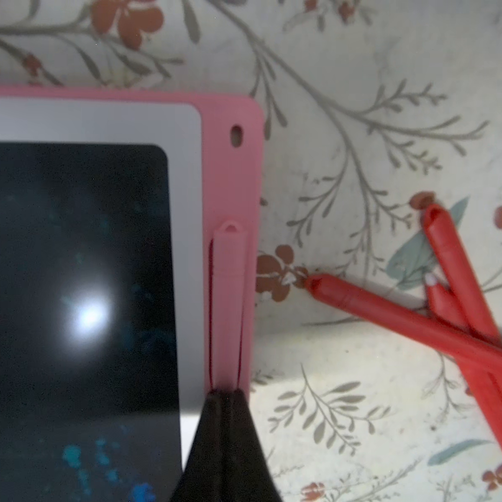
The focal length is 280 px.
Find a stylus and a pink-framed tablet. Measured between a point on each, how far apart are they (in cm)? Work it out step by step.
Stylus: pixel (229, 246), depth ~ 7.9 cm
Pink-framed tablet: pixel (37, 208), depth ~ 6.9 cm
Offset across the image ~ 4.8 cm
Depth offset = 7.9 - 6.9 = 1.0 cm
Distance = sqrt(offset across the image**2 + depth offset**2) = sqrt(4.8**2 + 1.0**2) = 4.9 cm
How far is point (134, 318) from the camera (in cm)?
8.2
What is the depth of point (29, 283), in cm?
7.5
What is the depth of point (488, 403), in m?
0.116
